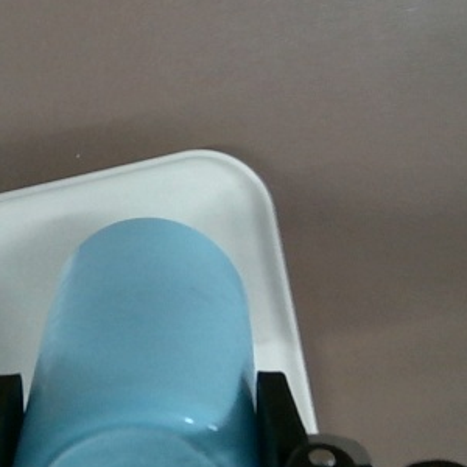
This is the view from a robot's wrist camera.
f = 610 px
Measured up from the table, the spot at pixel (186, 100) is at 0 cm.
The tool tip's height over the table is 13 cm.
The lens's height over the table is 28 cm.
